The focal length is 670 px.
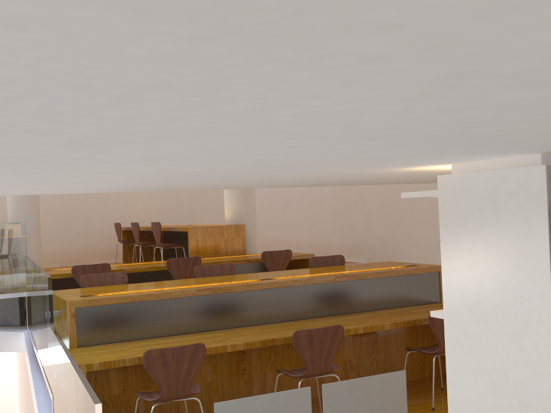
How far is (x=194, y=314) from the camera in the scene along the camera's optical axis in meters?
4.74

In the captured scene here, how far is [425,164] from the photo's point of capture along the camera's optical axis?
1744mm

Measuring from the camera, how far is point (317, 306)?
521cm

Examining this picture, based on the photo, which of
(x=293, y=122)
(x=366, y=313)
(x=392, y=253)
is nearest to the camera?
(x=293, y=122)

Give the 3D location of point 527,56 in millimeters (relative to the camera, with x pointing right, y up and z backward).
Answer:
(179, 108, -490)

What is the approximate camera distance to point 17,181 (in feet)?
5.34

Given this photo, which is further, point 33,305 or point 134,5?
point 33,305

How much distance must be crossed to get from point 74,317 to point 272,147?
361 centimetres

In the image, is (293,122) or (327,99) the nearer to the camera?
(327,99)

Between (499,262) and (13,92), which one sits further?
(499,262)

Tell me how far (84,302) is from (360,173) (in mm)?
2865

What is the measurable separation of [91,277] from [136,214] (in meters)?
6.31

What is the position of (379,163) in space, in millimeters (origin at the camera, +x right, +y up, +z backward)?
(247, 103, -1620)

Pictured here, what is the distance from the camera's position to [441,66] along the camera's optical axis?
1.67 feet

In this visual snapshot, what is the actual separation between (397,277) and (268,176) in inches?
151

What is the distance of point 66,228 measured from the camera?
35.8 ft

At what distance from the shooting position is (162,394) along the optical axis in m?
3.81

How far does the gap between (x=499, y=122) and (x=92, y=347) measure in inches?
153

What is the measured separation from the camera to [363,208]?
9.22 metres

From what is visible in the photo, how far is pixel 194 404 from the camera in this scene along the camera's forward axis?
4.66m

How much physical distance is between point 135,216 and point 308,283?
6.87 metres

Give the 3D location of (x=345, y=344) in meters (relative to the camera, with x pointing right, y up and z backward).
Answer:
(0.54, -1.08, -5.26)

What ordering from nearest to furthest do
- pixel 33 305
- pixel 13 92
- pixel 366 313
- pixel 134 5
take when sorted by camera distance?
pixel 134 5 → pixel 13 92 → pixel 366 313 → pixel 33 305
